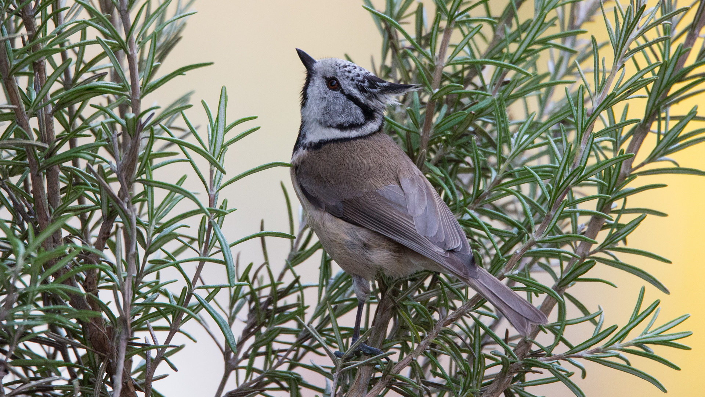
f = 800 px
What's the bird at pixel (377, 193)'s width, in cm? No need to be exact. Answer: 4 centimetres
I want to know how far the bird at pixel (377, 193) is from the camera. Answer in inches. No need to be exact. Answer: 10 inches
